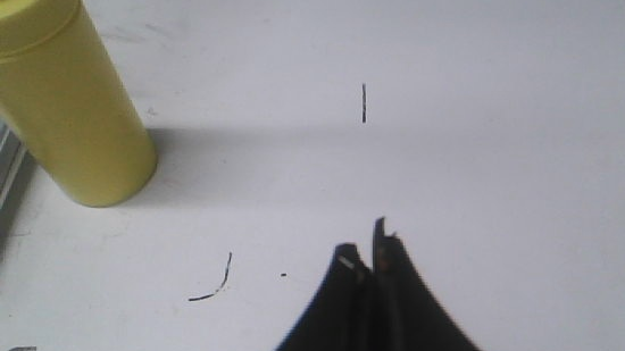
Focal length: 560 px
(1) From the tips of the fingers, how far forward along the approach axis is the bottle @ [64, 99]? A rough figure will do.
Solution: 7 inches.
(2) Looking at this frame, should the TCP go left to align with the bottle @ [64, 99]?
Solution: Yes.
